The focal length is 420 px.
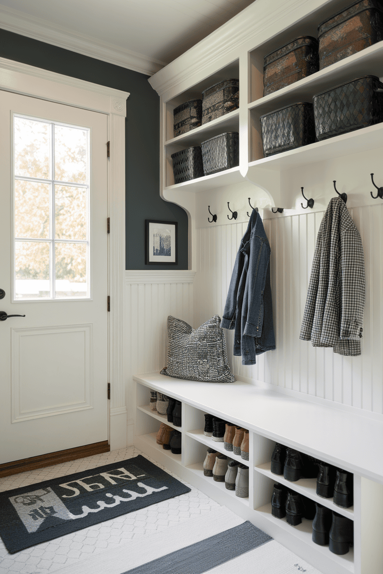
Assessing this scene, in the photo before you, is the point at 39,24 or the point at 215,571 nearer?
the point at 215,571

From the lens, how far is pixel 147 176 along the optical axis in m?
2.89

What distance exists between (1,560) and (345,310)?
5.76 ft

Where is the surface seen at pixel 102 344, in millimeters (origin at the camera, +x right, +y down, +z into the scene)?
(-579, 374, 2719)

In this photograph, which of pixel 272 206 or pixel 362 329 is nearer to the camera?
pixel 362 329

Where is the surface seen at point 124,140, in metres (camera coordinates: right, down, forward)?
(-0.45, -0.98, 2.77)

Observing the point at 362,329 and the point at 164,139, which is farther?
the point at 164,139

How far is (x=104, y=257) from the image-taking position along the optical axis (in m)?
2.70

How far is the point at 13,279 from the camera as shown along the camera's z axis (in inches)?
94.1

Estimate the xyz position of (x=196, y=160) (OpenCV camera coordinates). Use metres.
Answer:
(0.03, -0.81, 2.66)

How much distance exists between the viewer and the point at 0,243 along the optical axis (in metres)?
2.34

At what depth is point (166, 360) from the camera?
9.82 ft

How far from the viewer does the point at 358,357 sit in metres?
1.95

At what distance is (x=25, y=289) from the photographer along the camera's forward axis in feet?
8.00

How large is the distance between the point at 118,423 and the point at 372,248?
1919 mm

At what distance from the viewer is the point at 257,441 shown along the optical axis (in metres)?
1.88

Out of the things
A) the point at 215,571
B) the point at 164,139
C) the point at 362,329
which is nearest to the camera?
the point at 215,571

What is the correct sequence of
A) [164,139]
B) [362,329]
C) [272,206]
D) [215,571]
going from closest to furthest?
1. [215,571]
2. [362,329]
3. [272,206]
4. [164,139]

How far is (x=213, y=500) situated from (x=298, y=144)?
71.2 inches

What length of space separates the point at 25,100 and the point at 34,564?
2.33m

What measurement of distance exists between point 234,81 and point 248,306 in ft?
4.13

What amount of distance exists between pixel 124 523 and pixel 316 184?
74.6 inches

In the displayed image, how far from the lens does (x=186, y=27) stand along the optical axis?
2445 millimetres
